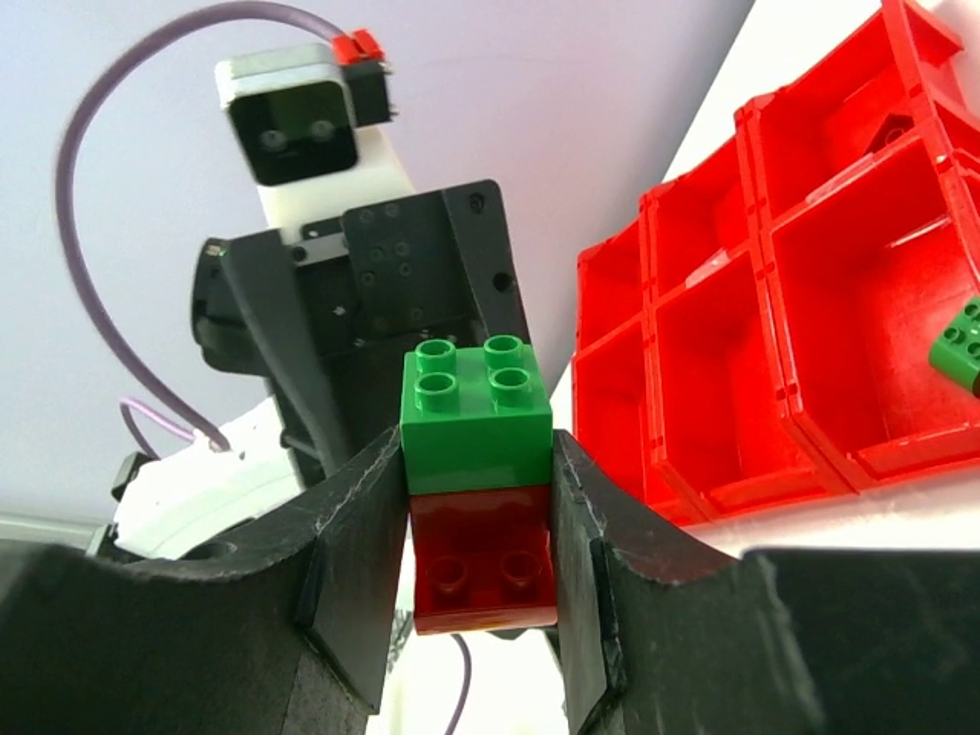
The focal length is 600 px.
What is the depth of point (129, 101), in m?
0.58
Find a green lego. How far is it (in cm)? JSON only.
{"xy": [954, 356], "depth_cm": 33.8}
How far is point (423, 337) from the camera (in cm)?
23.2
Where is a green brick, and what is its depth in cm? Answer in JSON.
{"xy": [475, 401], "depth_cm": 13.0}
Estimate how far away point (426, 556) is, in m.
0.13
